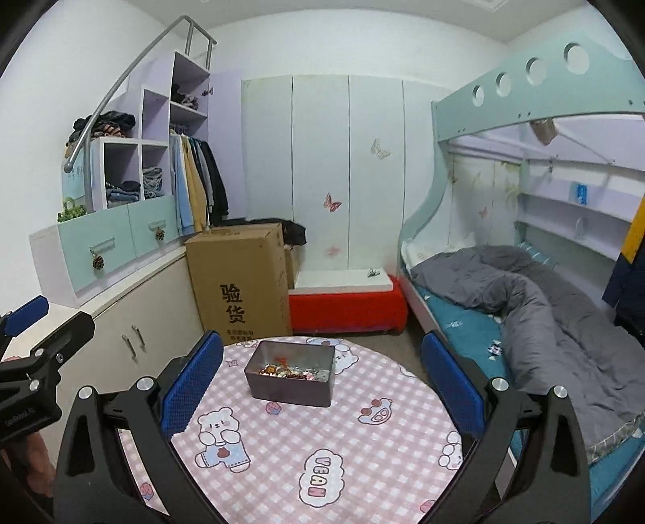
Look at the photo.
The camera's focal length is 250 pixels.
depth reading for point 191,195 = 1175 millimetres
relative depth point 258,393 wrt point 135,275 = -435 millimetres
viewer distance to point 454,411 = 71 millimetres
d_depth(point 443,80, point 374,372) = 896 millimetres
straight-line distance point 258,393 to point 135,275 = 806 millimetres
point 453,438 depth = 270 millimetres
